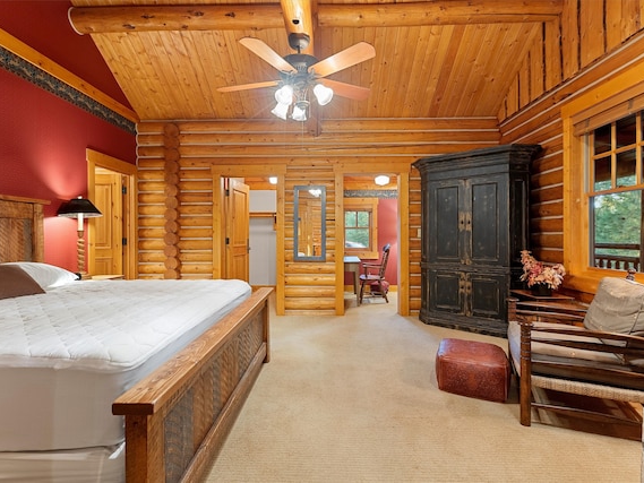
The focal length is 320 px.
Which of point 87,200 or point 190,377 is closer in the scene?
point 190,377

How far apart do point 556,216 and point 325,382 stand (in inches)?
127

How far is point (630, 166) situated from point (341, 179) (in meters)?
3.31

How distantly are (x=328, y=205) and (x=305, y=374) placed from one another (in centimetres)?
287

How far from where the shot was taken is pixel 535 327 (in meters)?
2.29

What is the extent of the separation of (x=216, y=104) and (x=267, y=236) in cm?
337

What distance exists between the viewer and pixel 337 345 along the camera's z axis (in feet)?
12.1

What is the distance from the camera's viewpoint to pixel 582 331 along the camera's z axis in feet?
6.69

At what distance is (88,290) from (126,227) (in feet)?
9.24

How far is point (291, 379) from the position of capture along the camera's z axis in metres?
2.81

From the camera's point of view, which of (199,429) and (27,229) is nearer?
(199,429)

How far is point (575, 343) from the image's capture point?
6.42 feet

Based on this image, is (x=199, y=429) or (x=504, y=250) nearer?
(x=199, y=429)

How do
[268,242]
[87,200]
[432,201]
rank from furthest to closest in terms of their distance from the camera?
1. [268,242]
2. [432,201]
3. [87,200]

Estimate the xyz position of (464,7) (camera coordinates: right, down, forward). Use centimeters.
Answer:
(157, -258, 354)

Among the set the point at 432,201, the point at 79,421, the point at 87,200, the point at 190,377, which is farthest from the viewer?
the point at 432,201

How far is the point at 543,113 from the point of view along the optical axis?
3918 mm

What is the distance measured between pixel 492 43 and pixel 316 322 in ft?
14.2

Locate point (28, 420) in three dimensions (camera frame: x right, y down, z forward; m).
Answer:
(-1.05, 0.64, 1.14)

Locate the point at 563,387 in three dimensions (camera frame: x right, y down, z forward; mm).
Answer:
(1534, 929, 2048)

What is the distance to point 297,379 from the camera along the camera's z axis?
2.81 meters

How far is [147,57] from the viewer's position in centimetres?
425

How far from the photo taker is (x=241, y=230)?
20.4 ft
